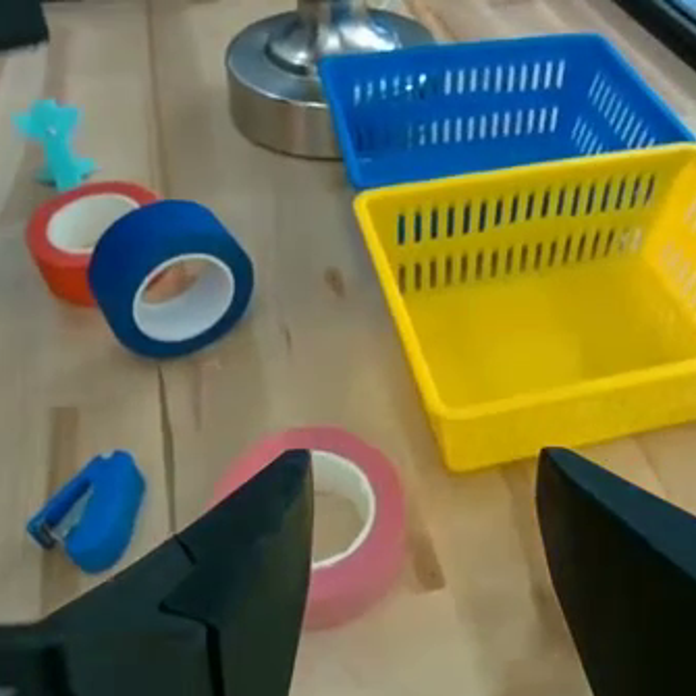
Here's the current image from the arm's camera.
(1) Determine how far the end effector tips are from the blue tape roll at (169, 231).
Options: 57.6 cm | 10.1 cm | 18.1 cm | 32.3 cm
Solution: 18.1 cm
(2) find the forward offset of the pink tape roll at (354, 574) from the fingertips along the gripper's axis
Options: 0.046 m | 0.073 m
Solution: 0.073 m
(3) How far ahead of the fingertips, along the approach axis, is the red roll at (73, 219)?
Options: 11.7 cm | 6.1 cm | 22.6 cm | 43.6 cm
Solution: 22.6 cm
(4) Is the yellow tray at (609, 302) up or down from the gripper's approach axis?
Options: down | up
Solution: down
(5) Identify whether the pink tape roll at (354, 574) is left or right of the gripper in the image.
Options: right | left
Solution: left
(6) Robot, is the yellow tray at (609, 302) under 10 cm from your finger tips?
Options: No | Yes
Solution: No
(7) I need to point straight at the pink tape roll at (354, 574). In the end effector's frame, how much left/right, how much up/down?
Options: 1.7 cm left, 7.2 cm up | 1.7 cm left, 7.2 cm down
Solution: 1.7 cm left, 7.2 cm down
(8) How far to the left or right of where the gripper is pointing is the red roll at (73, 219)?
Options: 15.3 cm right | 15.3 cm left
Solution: 15.3 cm left
